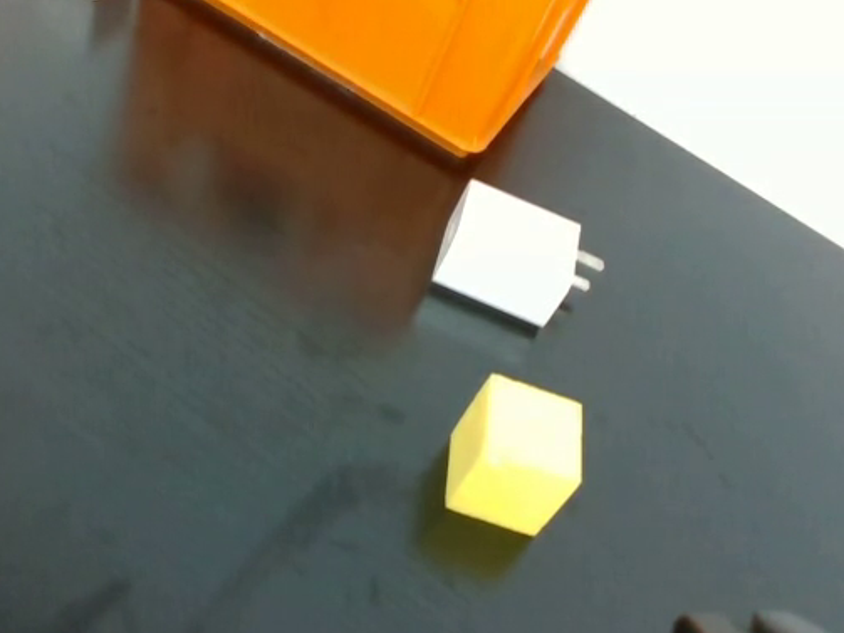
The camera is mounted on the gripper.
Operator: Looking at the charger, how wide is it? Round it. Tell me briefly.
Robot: About 5 centimetres.
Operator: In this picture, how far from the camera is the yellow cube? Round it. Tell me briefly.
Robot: Approximately 34 centimetres.
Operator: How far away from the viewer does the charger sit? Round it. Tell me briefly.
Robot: Looks like 42 centimetres.
